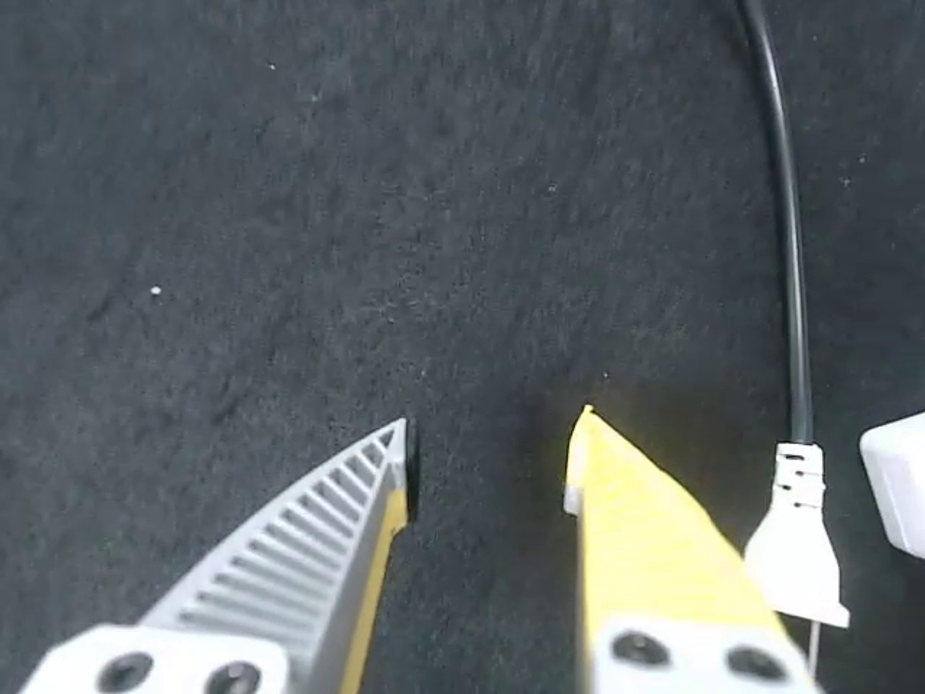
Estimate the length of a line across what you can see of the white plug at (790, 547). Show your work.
Actual span ≈ 3.3 cm
Edges: (776, 464), (802, 617)
Span in pixels = √((802 − 776)² + (617 − 464)²) = 155 px
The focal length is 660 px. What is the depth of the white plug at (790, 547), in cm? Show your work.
Depth = focal length × actual span / span in pixels = 660 × 3.3 / 155 = 14.1 cm
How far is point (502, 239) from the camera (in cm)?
16.3
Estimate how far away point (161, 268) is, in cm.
16.4
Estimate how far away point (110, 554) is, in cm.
16.1
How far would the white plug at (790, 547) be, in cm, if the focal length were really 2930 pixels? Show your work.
Depth = focal length × actual span / span in pixels = 2930 × 3.3 / 155 = 62.4 cm
